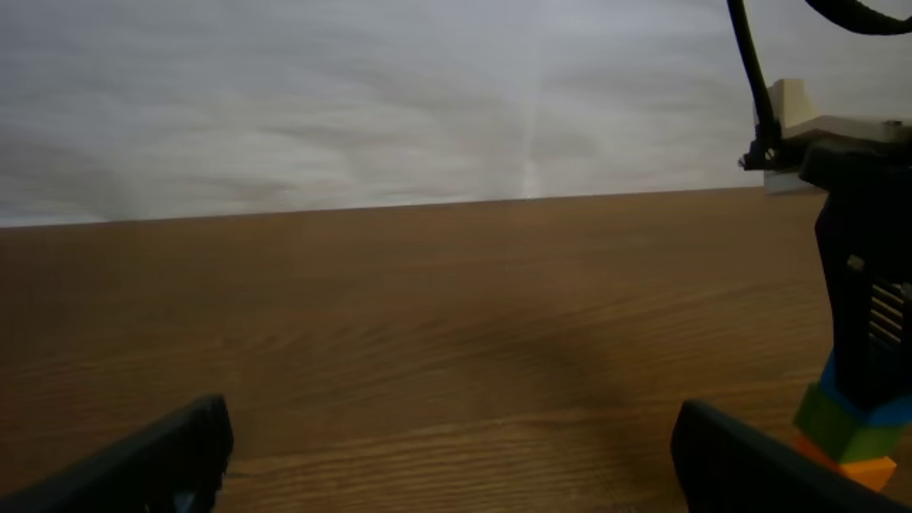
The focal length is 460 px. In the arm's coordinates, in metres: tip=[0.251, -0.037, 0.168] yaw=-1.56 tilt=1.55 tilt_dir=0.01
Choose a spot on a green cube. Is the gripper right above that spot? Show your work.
Green cube: pixel (850, 441)
Going straight down, the gripper lands: below the image
Error right in the image ~ 0.185 m
Error up in the image ~ 0.092 m
Image right, in the arm's axes = (cos(yaw), sin(yaw)) = (cos(-1.56), sin(-1.56)) = (0.011, -1.000)
Image up, in the arm's axes = (-sin(yaw), cos(yaw)) = (1.000, 0.011)
Move = error right * image right + error up * image up = 0.185 * (0.011, -1.000) + 0.092 * (1.000, 0.011) = (0.094, -0.184) m
Goal = tip + move = (0.251, -0.037) + (0.094, -0.184) = (0.345, -0.221) m
Length of the move = sqrt(0.094**2 + (-0.184)**2) = 0.207 m
Lined up (within 0.02 m)? 0.207 >= 0.02, so no
